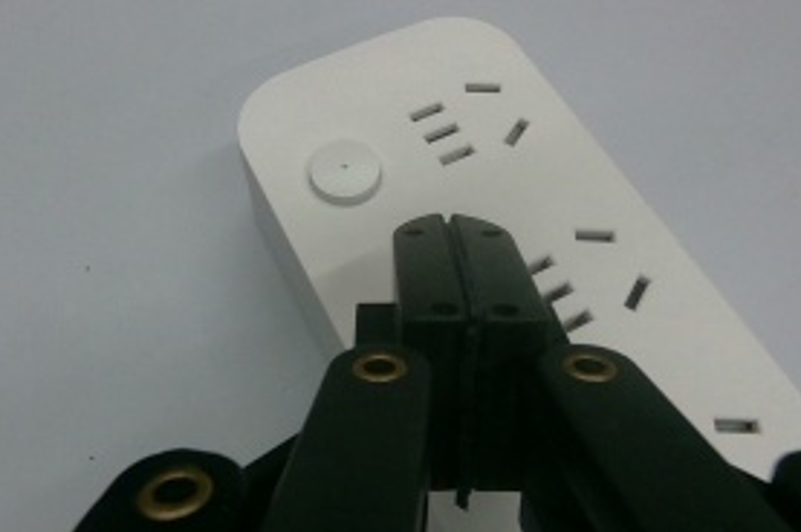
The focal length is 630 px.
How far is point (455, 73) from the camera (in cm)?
13.8
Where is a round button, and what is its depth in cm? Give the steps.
Location: (345, 174)
Opposite edges: (309, 181), (379, 163)
Size in pixels = sqrt((379 - 309)**2 + (181 - 163)**2) = 72 px
Physical size ~ 1.4 cm
Depth = focal length * physical size / size in pixels = 630 * 1.4 / 72 = 12.2 cm
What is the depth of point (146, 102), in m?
0.172
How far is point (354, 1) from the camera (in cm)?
19.1
